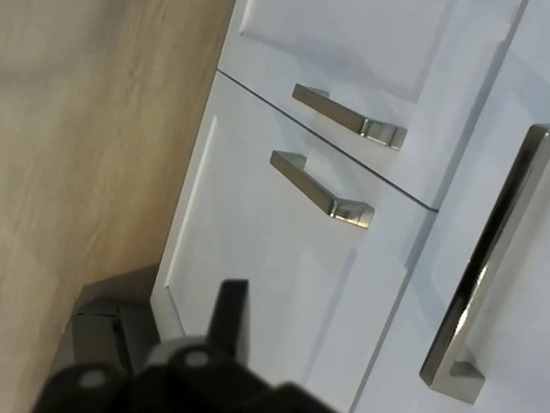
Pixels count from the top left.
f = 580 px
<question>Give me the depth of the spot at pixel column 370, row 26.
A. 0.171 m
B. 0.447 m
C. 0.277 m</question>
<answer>B.</answer>
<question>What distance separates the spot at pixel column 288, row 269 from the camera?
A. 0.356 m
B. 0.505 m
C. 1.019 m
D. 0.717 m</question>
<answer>B.</answer>
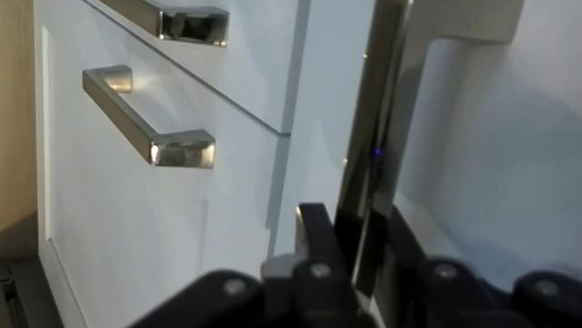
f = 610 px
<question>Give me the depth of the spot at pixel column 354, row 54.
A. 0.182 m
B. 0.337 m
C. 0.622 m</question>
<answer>A.</answer>
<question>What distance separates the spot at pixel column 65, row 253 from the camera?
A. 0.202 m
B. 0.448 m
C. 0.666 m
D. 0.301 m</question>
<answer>C.</answer>
